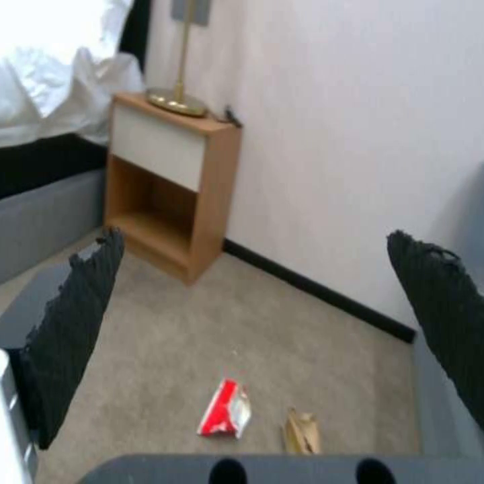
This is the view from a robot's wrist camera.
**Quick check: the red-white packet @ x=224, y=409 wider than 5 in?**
No

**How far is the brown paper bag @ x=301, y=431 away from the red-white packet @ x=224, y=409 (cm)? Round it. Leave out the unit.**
19

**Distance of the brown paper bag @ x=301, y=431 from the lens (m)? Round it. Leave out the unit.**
0.77

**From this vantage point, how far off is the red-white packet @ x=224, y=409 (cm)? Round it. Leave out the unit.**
81

